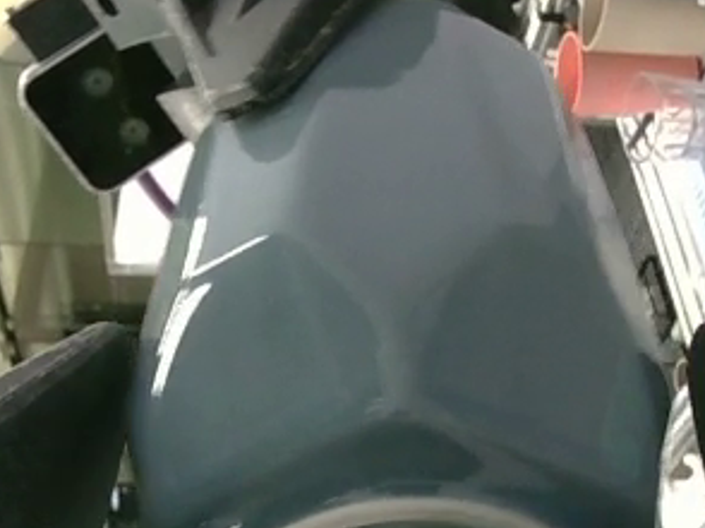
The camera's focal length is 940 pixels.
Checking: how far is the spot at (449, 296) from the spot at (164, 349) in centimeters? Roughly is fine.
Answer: 4
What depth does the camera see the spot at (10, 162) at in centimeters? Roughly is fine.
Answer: 422
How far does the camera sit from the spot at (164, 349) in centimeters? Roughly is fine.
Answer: 12
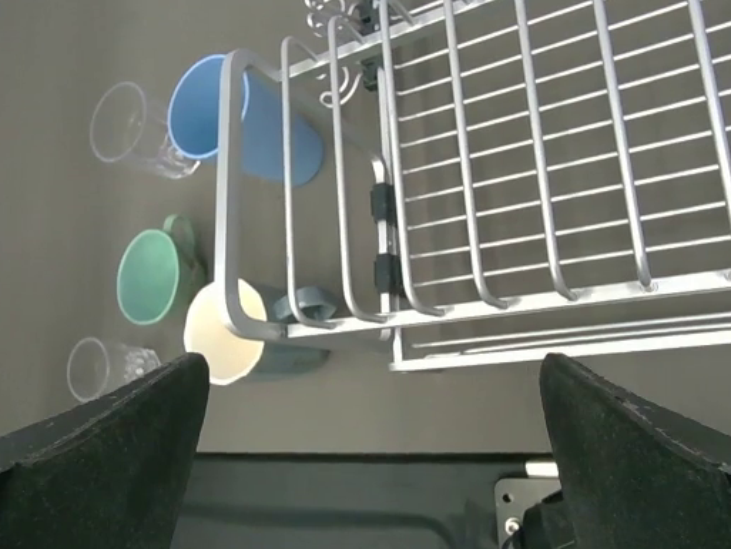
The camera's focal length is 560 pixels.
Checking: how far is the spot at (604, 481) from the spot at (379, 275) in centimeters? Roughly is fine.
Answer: 31
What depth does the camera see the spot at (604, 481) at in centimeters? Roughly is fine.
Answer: 10
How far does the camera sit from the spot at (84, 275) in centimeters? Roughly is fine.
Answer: 71
